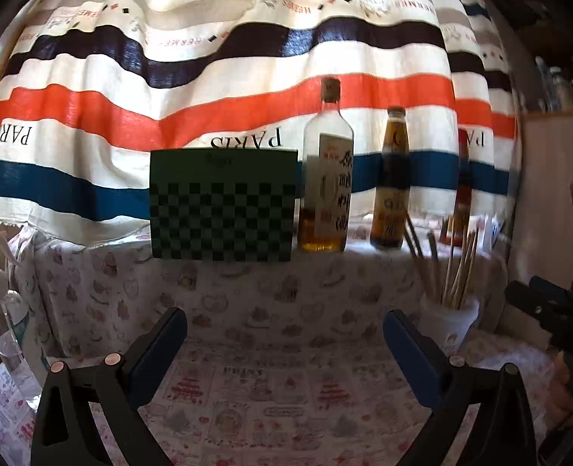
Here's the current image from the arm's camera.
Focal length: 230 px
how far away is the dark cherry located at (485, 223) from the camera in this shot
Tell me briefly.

I don't see a dark cherry.

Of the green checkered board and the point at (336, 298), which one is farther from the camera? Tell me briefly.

It's the point at (336, 298).

